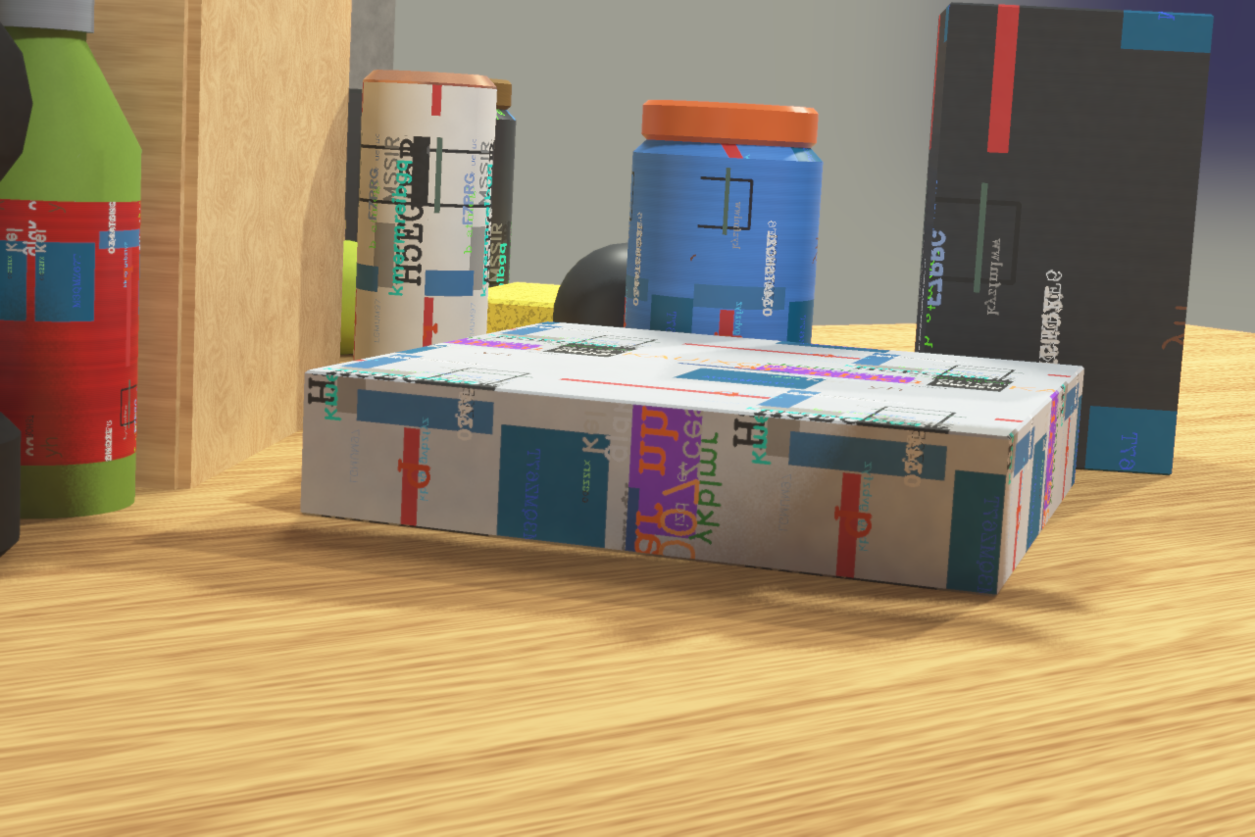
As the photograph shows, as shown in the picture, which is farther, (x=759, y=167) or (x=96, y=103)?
(x=759, y=167)

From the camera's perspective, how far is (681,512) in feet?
1.789

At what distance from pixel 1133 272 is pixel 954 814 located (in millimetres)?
422

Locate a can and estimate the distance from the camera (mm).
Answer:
[424,210], 780 mm

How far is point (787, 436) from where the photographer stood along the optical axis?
0.534 meters

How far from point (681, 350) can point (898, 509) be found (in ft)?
0.566

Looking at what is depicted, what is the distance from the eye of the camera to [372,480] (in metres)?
0.573

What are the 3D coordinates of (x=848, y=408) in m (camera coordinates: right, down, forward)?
(0.061, -0.003, 0.555)

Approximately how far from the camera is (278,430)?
0.712 metres

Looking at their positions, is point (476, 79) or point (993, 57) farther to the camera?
point (476, 79)

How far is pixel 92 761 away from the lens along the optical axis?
1.158 feet

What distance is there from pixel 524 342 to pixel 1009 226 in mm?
187

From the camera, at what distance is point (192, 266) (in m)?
0.604

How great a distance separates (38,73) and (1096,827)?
35.6cm

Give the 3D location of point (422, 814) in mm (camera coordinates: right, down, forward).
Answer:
(-34, 66, 334)

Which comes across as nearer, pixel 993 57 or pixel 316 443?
pixel 316 443

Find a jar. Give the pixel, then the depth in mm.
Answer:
[724,221], 741 mm

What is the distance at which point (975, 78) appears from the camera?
728 mm

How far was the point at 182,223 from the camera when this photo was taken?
60.2cm
